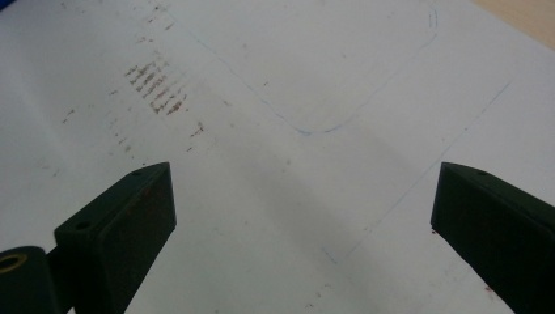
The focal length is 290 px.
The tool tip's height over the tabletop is 10.9 centimetres.
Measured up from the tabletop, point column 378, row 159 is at 0.0 centimetres.
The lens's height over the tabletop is 21.8 centimetres.
